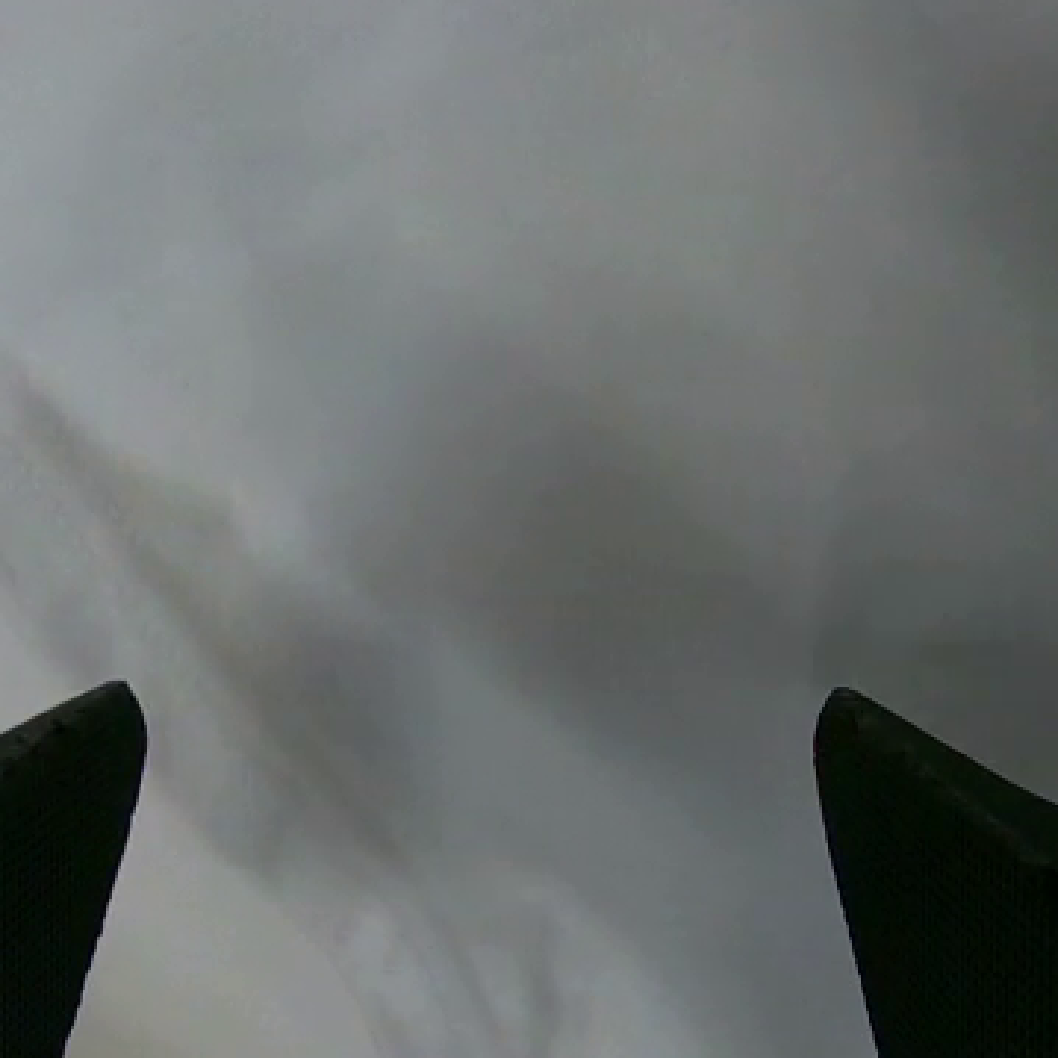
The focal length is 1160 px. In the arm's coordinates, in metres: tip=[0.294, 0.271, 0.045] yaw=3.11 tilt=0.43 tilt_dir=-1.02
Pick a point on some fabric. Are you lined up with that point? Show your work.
Fabric: pixel (478, 328)
Going straight down, the gripper lands at: (532, 596)
Offset right in the image ≈ -0.007 m
Offset up in the image ≈ 0.042 m
Image right, in the arm's axes = (cos(yaw), sin(yaw)) = (cos(3.11), sin(3.11)) = (-1.000, 0.032)
Image up, in the arm's axes = (-sin(yaw), cos(yaw)) = (-0.032, -1.000)
Move = offset right · image right + offset up · image up = -0.007 · (-1.000, 0.032) + 0.042 · (-0.032, -1.000) = (0.006, -0.042) m
New position = tip + move = (0.294, 0.271) + (0.006, -0.042) = (0.300, 0.229) m
Distance to move = √(0.006² + (-0.042)²) = 0.042 m
Lined up (within 0.02 m)? 0.042 ≥ 0.02, so no
